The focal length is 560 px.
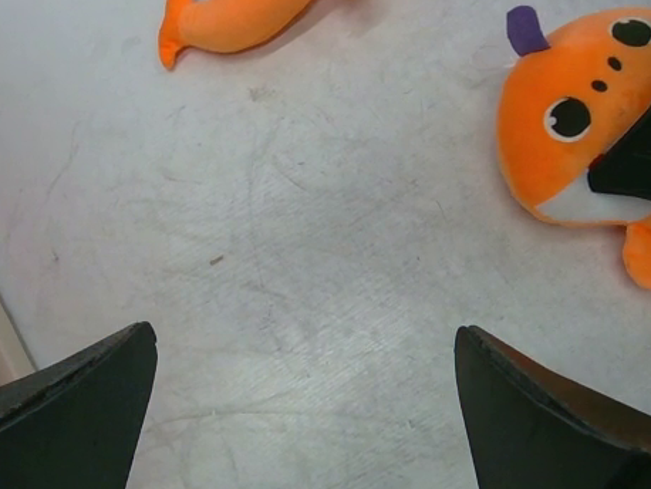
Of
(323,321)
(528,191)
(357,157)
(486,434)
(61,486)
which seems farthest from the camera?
(357,157)

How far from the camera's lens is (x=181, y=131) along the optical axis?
0.422 metres

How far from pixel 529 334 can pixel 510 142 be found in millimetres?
120

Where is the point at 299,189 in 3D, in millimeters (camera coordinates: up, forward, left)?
(38, 397, 18)

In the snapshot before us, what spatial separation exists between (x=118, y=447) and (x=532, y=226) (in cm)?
31.0

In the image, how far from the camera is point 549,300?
0.353 meters

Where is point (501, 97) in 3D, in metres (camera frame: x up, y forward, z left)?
(0.094, 0.364, -0.113)

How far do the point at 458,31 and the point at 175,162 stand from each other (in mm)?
228

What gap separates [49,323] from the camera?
1.294 ft

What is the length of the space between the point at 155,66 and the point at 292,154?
137 mm

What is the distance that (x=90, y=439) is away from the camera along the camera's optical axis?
0.352 feet

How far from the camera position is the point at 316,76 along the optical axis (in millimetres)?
419

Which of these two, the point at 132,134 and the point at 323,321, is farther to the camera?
the point at 132,134

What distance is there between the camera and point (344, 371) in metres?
0.358

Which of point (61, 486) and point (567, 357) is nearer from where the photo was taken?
point (61, 486)

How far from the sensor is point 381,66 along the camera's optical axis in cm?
41.4

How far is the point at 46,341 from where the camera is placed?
0.391m

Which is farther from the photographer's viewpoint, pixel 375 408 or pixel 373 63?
pixel 373 63

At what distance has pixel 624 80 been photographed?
30.2 cm

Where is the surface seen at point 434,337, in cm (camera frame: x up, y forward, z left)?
(-6.0, 35.6, -7.0)

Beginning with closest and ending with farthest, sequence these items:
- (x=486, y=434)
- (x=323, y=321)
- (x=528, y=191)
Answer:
(x=486, y=434) → (x=528, y=191) → (x=323, y=321)

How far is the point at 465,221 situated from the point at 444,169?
3.9 centimetres

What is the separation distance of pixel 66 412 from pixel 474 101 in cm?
35.9
